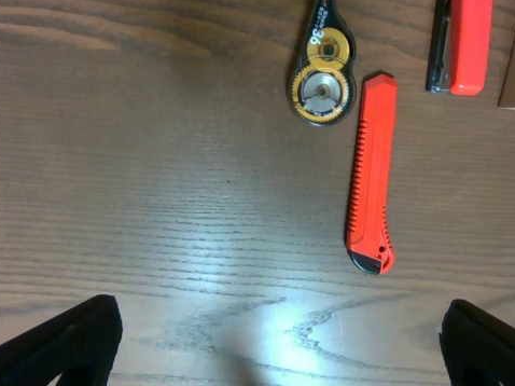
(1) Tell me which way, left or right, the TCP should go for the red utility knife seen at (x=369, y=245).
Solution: right
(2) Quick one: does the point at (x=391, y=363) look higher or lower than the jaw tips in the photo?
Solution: lower
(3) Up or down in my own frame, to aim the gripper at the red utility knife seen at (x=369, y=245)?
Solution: down
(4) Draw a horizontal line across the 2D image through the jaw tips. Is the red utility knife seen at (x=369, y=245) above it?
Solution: yes
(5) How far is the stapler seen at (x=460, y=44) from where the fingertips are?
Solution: about 20.9 centimeters
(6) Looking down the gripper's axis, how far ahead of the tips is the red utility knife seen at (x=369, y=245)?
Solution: about 15.0 centimeters
